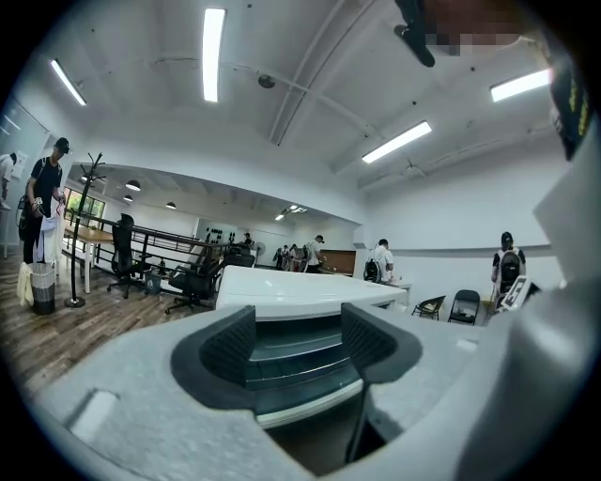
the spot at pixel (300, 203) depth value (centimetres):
295
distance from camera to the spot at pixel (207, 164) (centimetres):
224
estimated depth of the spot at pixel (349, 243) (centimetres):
415
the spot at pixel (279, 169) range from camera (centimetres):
281
